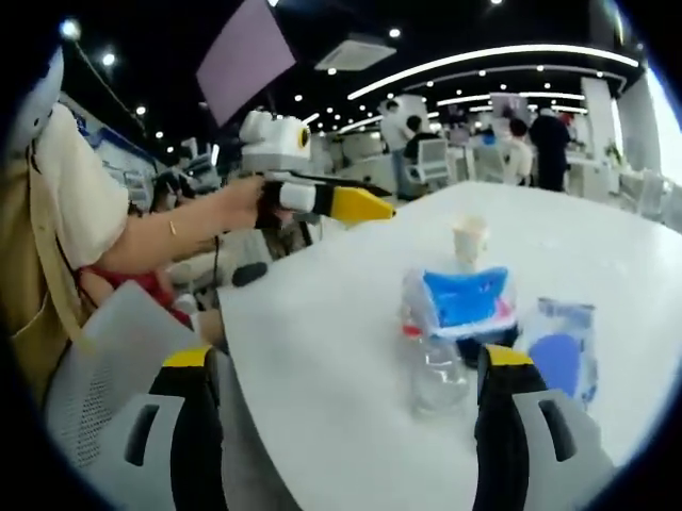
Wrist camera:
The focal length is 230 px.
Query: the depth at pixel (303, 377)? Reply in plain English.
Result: Looking through the camera, pixel (303, 377) is about 24.4 centimetres away.
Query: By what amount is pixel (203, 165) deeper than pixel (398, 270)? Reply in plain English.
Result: The depth of pixel (203, 165) exceeds that of pixel (398, 270) by 330.2 centimetres.
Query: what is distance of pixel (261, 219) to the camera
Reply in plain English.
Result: The depth at pixel (261, 219) is 25.5 centimetres.
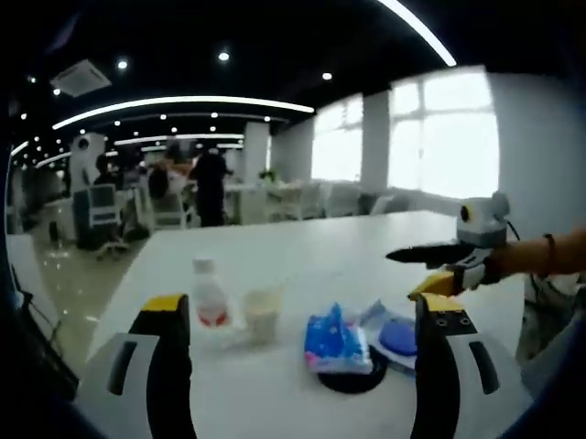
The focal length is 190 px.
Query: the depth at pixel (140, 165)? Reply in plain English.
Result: Looking through the camera, pixel (140, 165) is about 232.3 centimetres away.
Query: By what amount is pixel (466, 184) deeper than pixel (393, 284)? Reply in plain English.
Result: The depth of pixel (466, 184) exceeds that of pixel (393, 284) by 119.4 centimetres.
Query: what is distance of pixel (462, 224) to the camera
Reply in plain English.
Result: The depth at pixel (462, 224) is 19.9 centimetres.
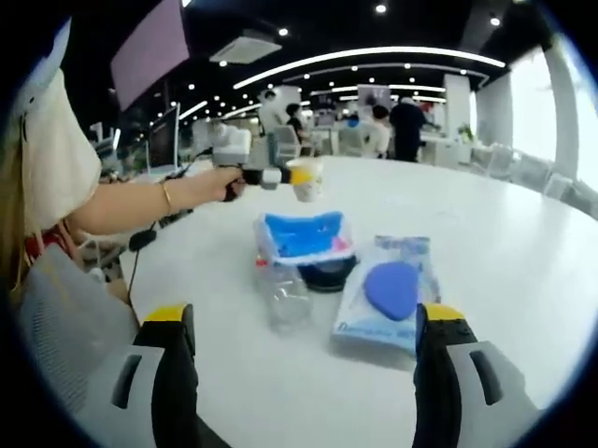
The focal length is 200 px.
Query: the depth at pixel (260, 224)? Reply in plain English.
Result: Looking through the camera, pixel (260, 224) is about 28.7 centimetres away.
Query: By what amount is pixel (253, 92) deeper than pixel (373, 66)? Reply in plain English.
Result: The depth of pixel (253, 92) exceeds that of pixel (373, 66) by 67.8 centimetres.
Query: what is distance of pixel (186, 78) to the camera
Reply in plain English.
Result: The depth at pixel (186, 78) is 310.0 centimetres.
